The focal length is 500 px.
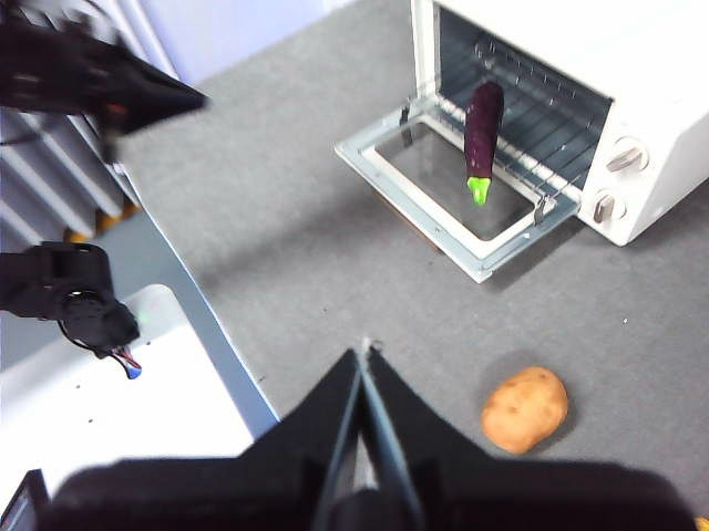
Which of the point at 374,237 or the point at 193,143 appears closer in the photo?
the point at 374,237

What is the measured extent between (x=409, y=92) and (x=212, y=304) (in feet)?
1.472

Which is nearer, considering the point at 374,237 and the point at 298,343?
the point at 298,343

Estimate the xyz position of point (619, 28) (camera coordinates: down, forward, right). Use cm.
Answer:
(-23.6, 50.0, 25.6)

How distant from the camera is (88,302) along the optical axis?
0.514 metres

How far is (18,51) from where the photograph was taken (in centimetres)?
35.7

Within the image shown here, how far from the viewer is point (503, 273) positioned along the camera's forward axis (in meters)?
0.601

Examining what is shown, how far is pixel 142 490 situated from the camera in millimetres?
53

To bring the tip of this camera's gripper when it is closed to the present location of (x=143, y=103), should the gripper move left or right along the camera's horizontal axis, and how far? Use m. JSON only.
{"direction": "left", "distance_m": 0.190}

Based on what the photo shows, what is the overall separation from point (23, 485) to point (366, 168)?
19.35 inches

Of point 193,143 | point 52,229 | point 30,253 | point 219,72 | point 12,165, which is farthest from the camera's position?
point 52,229

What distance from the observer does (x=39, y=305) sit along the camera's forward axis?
48.9 cm

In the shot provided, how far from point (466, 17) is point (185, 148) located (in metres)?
0.470

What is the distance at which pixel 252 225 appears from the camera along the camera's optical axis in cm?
69.1

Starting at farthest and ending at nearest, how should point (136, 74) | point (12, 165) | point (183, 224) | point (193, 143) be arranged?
point (12, 165) > point (193, 143) > point (183, 224) > point (136, 74)

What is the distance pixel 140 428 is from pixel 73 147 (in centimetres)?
126.4

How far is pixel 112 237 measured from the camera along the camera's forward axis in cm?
170.2

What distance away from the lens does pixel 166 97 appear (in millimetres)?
445

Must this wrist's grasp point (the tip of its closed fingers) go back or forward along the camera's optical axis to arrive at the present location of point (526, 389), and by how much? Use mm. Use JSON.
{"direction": "forward", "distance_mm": 334}

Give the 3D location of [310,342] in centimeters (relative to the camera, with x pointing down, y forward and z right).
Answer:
(9.2, 58.3, -6.1)

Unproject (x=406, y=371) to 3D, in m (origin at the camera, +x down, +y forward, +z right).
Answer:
(0.119, 0.551, 0.047)

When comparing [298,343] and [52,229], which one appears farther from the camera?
[52,229]

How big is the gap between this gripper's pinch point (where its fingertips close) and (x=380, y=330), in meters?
0.452

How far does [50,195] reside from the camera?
5.037 ft

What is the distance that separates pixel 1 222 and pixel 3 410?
1201mm

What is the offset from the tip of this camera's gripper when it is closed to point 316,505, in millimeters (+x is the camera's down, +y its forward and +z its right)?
(7, -65, -6)

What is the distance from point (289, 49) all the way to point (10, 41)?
601 millimetres
